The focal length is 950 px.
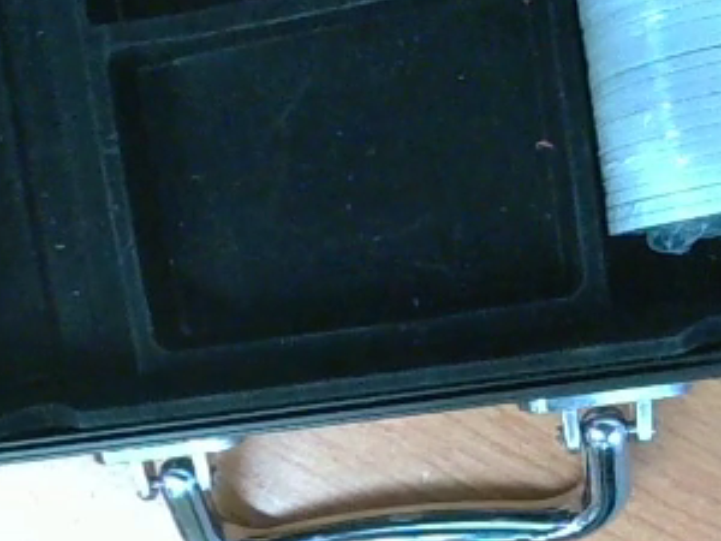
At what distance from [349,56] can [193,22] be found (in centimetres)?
3.6

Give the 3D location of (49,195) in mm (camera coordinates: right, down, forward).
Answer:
(-76, -18, 225)

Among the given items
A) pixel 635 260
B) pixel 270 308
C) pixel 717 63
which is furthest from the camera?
pixel 270 308

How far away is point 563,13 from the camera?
0.199 m

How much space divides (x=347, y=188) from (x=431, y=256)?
2.5cm

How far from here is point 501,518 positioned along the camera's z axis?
8.76 inches

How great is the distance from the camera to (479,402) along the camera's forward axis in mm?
196

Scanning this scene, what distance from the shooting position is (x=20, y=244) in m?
0.226

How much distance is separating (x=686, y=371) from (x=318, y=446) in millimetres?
88

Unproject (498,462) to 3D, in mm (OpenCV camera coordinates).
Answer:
(33, 47, 229)

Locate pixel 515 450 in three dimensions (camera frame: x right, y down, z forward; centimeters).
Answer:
(3.7, 4.3, 22.9)

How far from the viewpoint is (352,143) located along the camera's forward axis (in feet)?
0.725

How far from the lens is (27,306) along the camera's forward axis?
22.7cm

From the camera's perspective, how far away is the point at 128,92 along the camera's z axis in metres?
0.214

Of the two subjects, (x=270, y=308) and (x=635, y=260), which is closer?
(x=635, y=260)

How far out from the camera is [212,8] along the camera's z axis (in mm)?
211

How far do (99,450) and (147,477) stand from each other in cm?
1.4

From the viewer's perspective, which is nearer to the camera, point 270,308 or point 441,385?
point 441,385

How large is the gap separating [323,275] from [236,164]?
33 mm

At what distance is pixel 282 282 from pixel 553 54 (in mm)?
79

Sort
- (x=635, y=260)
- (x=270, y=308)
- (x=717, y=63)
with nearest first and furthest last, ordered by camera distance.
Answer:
1. (x=717, y=63)
2. (x=635, y=260)
3. (x=270, y=308)

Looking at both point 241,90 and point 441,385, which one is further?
point 241,90

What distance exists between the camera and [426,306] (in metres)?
0.221
